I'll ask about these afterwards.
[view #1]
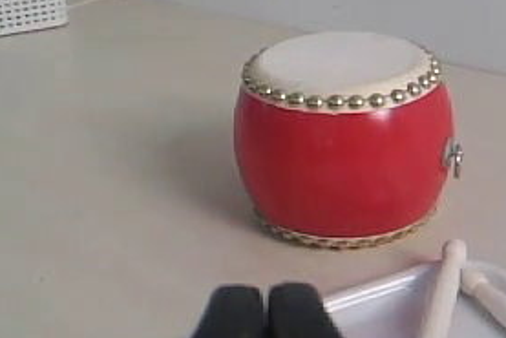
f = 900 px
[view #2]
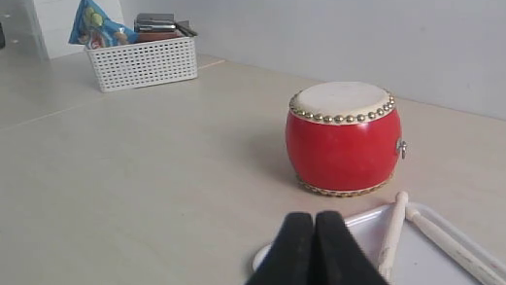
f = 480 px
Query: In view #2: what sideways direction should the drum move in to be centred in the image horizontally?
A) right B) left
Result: B
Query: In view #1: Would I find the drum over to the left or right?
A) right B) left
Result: A
